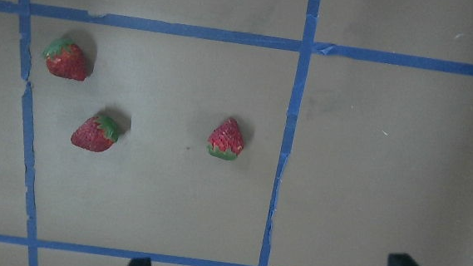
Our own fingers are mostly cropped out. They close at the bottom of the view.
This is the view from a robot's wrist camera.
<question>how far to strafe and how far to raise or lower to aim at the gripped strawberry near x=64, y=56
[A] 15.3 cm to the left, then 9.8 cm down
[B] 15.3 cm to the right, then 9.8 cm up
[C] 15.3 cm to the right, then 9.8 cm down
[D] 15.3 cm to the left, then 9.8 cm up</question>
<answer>[D]</answer>
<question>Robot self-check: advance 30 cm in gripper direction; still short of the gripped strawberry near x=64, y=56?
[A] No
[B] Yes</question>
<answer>[A]</answer>
